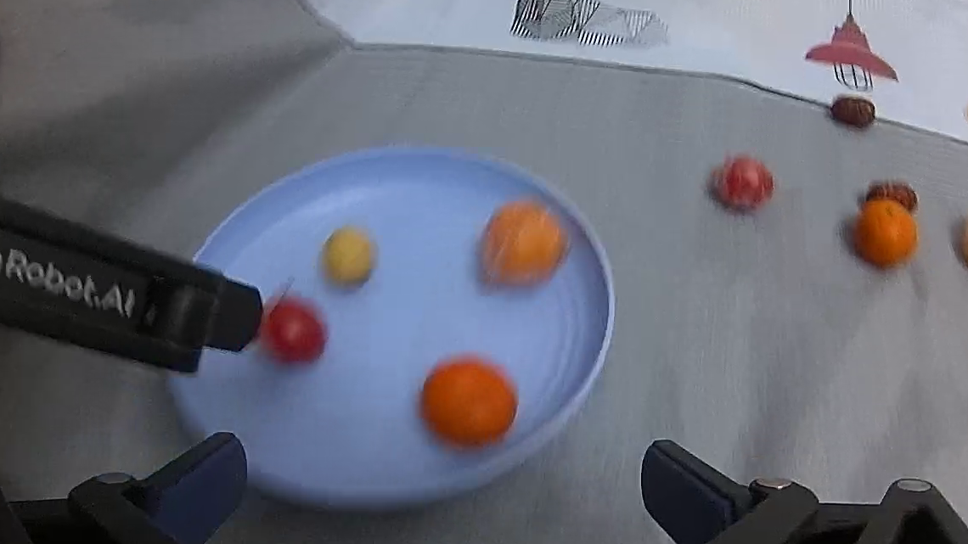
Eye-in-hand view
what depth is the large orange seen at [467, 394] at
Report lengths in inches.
9.2 in.
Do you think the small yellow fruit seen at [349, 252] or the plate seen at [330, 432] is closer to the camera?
The plate.
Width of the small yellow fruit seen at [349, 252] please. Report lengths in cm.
2.6 cm.
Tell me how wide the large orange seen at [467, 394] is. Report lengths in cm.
3.6 cm.
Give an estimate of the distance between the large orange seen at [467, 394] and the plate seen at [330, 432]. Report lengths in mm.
61 mm.
